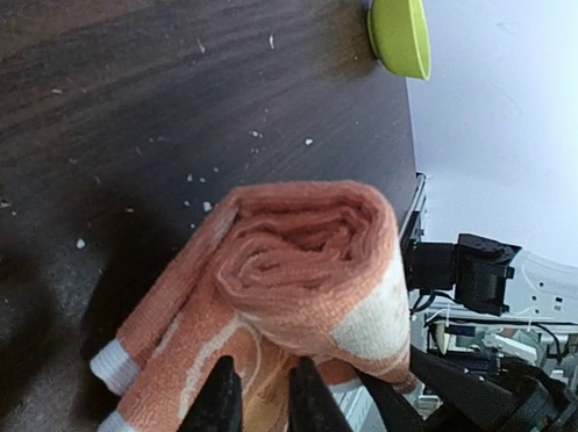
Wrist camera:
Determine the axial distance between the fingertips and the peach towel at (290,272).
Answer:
Roughly 23 mm.
